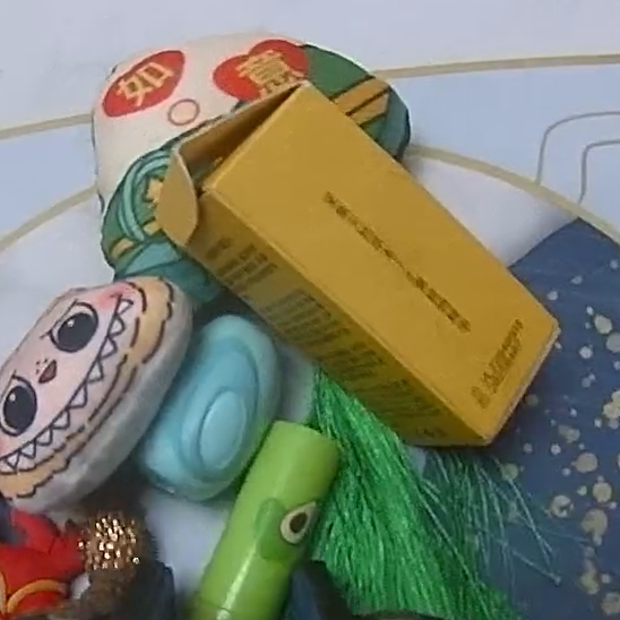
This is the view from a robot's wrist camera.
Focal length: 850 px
[request] Looking through the camera, which side of the green tassel does the lime-green tube sit on, left or right?
[reply] left
[request] Which way, leftward or rightward in the camera's view, must the green tassel be slid to knock into the lime-green tube?
[reply] leftward
